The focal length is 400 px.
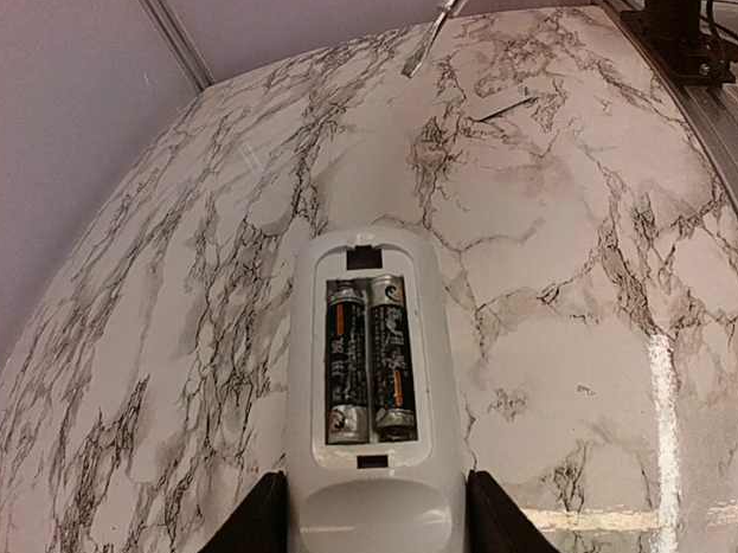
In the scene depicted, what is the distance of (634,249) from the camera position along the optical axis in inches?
7.25

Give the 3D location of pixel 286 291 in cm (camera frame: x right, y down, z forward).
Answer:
(-5.3, 1.0, 25.2)

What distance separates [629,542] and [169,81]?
2.829ft

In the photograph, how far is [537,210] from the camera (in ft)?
0.73

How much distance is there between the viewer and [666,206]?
191 mm

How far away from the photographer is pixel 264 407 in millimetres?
203

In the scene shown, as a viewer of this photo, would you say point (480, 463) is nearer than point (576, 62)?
Yes

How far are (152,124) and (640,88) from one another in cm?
72.4

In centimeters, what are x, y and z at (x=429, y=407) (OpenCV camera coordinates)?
(1.4, 3.1, 9.1)

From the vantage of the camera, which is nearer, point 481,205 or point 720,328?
point 720,328

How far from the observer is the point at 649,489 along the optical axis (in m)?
0.12

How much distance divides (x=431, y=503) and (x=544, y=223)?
0.603 feet

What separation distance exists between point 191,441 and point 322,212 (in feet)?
0.59

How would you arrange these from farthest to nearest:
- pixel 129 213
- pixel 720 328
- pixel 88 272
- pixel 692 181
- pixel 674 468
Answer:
pixel 129 213
pixel 88 272
pixel 692 181
pixel 720 328
pixel 674 468

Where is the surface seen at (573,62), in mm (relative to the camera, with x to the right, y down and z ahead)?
(200, -212, 319)

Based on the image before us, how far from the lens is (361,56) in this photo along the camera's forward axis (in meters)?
0.48

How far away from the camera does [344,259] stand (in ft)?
0.38

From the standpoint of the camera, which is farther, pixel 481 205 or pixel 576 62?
pixel 576 62

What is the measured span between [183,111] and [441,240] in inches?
24.28

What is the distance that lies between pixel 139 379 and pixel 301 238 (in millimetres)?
159

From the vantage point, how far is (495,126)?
0.946 feet

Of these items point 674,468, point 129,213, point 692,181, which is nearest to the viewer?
point 674,468

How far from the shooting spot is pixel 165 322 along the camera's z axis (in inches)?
10.97
